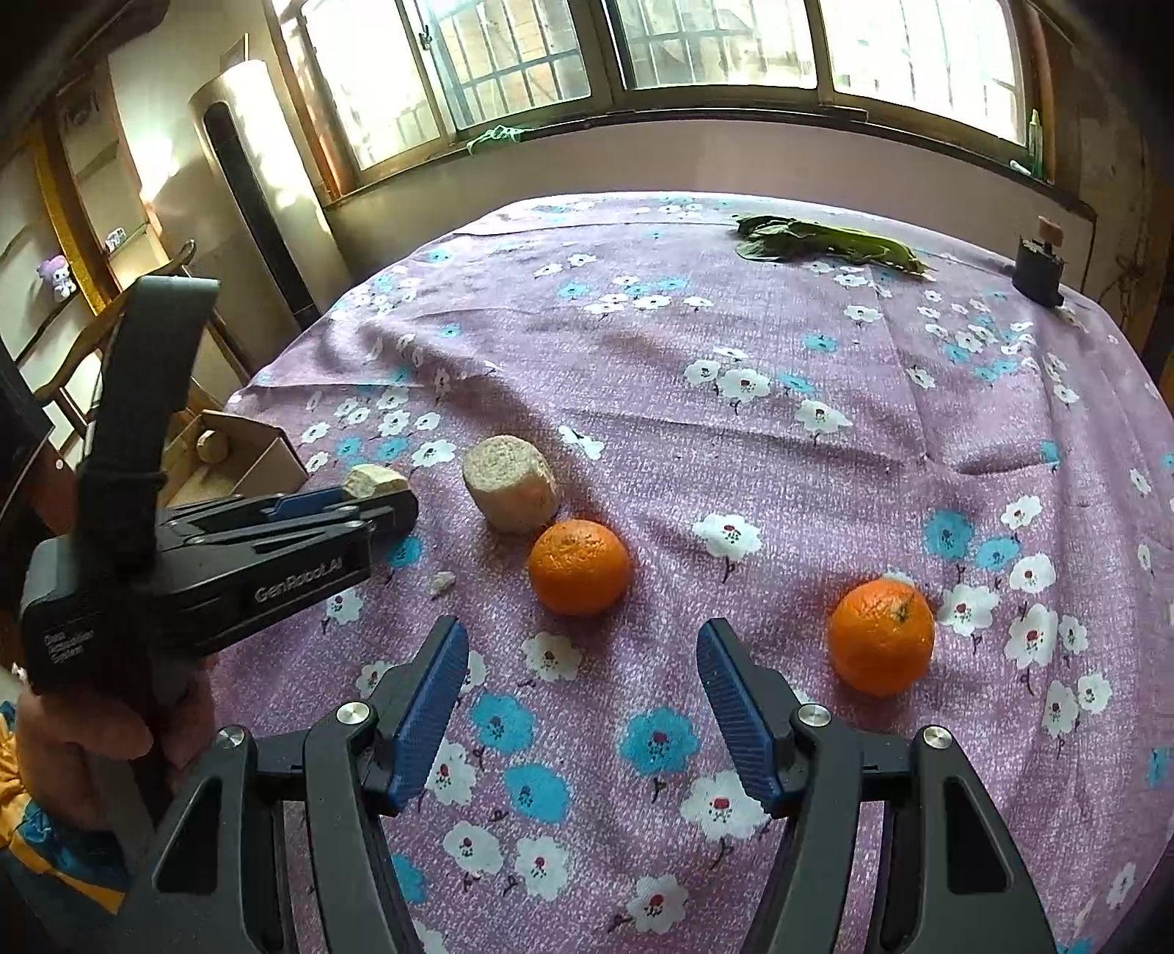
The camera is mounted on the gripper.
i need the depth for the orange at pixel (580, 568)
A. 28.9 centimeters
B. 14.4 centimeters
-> B
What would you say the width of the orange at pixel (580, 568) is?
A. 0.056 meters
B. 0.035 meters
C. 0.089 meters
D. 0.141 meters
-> B
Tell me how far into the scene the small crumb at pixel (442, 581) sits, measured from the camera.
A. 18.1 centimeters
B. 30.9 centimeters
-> A
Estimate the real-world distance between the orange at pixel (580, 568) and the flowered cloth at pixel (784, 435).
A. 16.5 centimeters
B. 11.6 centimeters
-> B
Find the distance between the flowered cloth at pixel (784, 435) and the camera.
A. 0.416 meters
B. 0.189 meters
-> B
